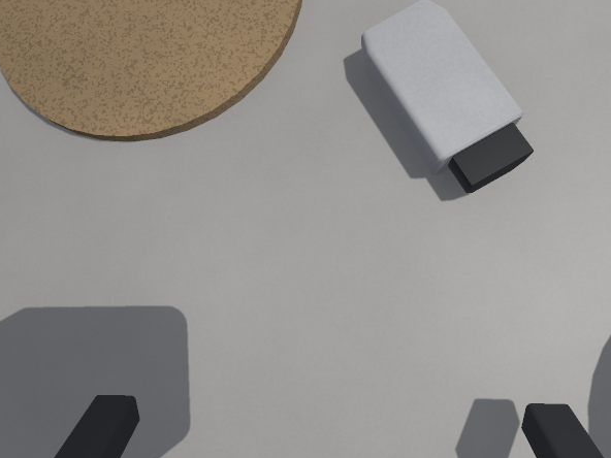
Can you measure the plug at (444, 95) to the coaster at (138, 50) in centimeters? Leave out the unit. 8.9
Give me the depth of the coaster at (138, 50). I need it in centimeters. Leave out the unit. 13.1
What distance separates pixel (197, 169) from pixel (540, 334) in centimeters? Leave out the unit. 9.9
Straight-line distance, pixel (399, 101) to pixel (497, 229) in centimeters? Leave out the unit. 4.1
